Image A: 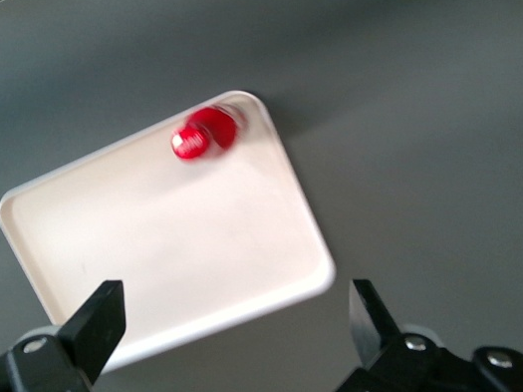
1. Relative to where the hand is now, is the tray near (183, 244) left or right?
left
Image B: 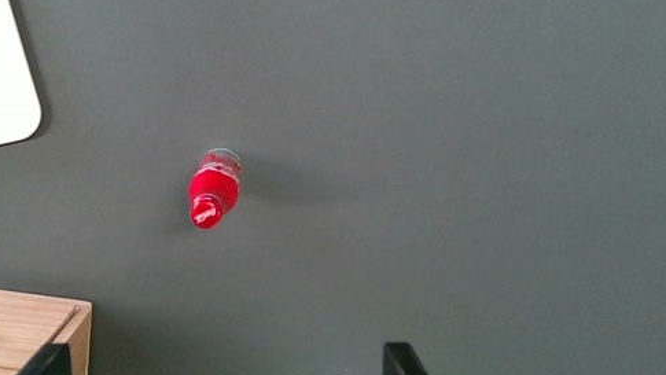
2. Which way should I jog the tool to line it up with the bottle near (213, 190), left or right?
left
